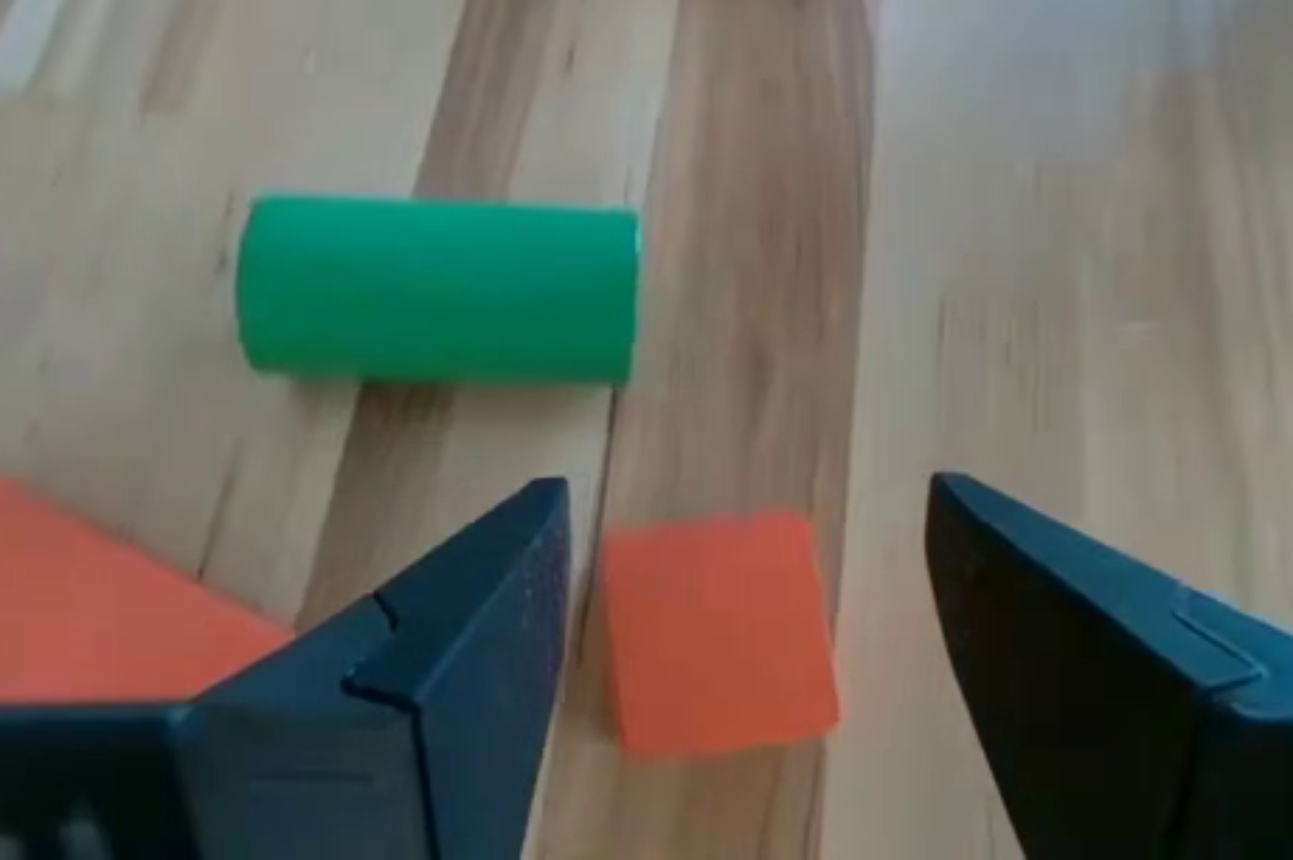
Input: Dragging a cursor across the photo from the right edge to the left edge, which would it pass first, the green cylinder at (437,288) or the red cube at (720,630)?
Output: the red cube
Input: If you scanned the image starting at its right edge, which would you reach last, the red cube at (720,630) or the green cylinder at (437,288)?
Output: the green cylinder
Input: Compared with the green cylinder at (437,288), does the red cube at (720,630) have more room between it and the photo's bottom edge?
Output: no
